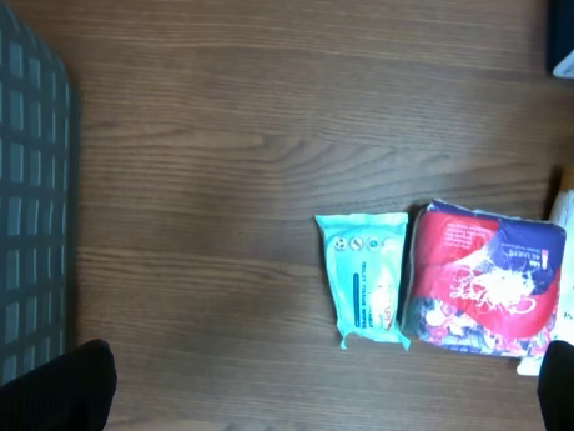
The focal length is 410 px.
How far is the red pouch @ <483, 294> from me, looking through this camera? Roughly is fine. Don't use digits.

thirty-three centimetres

Along the viewing direction, how far away is the teal packet @ <364, 281>? Roughly is fine. Don't use digits.

thirty-seven centimetres

farther from camera: the point at <14, 327> or the point at <570, 125>?

the point at <570, 125>

Estimate how far the red pouch @ <483, 294> lies from the teal packet @ <364, 281> in the physical scene. Roughly is fine. Don't use digits.

ten centimetres

Report the depth value at the point at <347, 412>. Roughly is fine. Don't use digits.

forty centimetres

